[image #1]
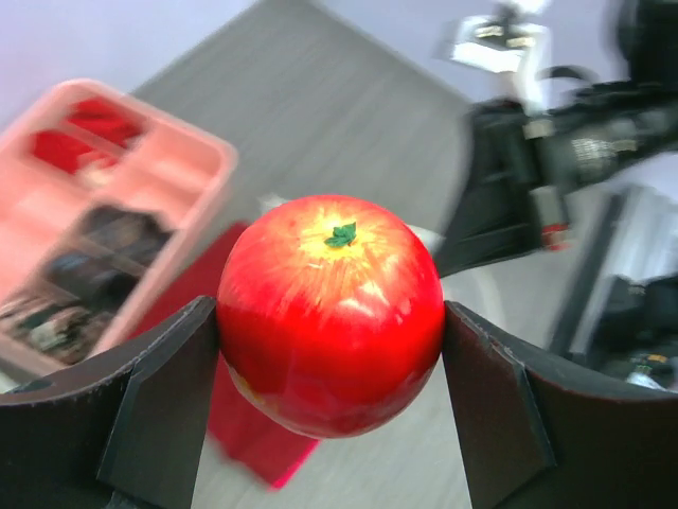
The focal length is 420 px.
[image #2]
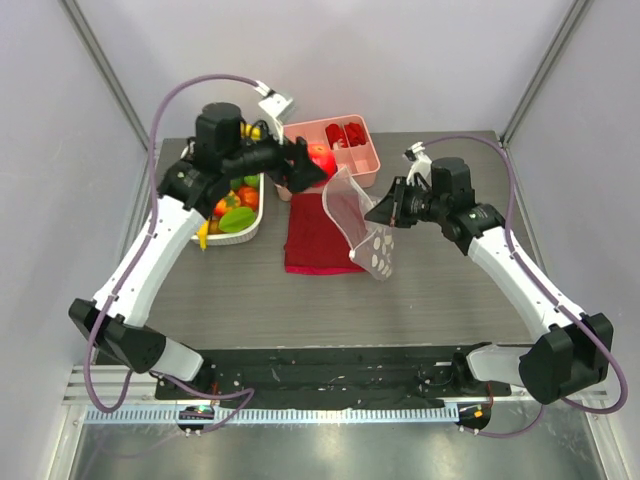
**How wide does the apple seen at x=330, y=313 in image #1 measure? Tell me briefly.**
The apple seen at x=330, y=313 in image #1 is roughly 0.068 m across.

